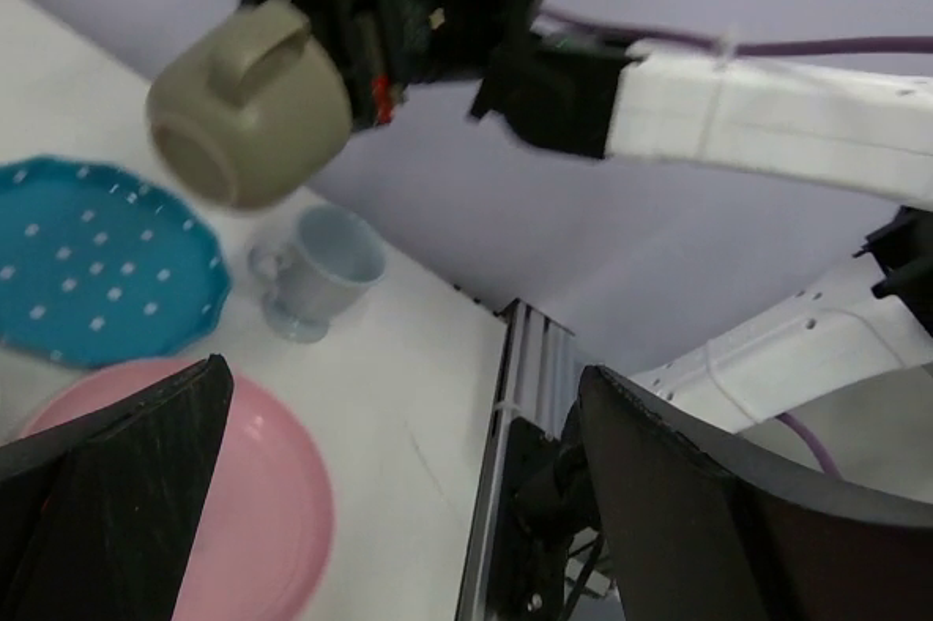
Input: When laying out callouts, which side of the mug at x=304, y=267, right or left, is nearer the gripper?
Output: right
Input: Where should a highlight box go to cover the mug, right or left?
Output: left
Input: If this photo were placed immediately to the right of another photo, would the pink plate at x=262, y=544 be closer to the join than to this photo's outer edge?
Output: yes
